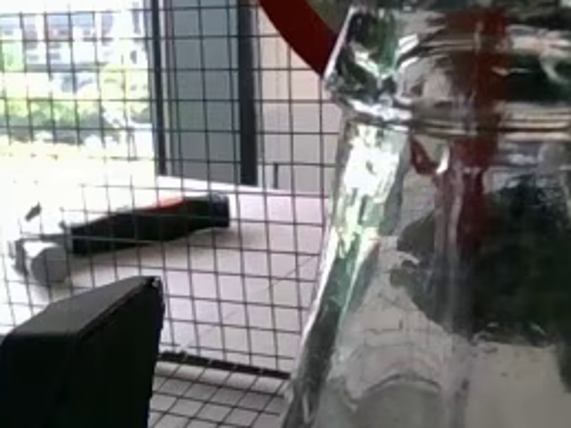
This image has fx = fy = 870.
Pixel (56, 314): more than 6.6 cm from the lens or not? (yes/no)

yes

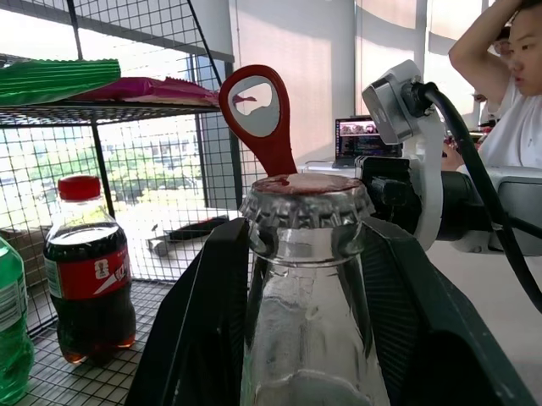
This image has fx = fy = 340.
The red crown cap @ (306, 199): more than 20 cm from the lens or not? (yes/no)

no

